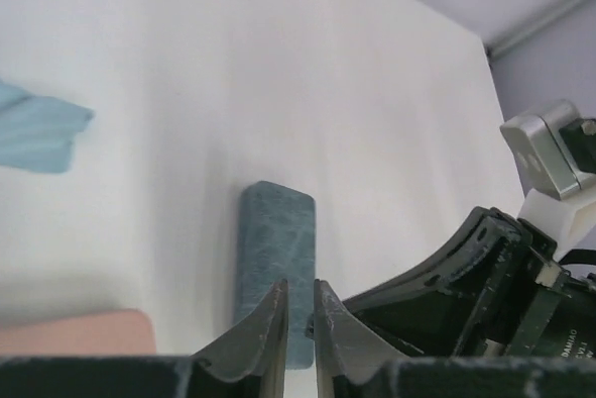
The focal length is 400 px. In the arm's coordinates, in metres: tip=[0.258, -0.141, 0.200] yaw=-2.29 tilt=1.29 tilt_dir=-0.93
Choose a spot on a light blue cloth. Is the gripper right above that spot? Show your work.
Light blue cloth: pixel (26, 130)
Where the gripper would land: (155, 338)
Gap right in the picture ≈ -0.107 m
Gap up in the picture ≈ 0.132 m
Picture right, in the arm's axes = (cos(yaw), sin(yaw)) = (cos(-2.29), sin(-2.29)) = (-0.659, -0.752)
Picture up, in the arm's axes = (-sin(yaw), cos(yaw)) = (0.752, -0.659)
Move = gap right * picture right + gap up * picture up = -0.107 * (-0.659, -0.752) + 0.132 * (0.752, -0.659) = (0.170, -0.007) m
Goal = tip + move = (0.258, -0.141) + (0.170, -0.007) = (0.428, -0.148) m
Length of the move = sqrt(0.170^2 + (-0.007)^2) = 0.170 m
Lined up (within 0.02 m)? 0.170 >= 0.02, so no
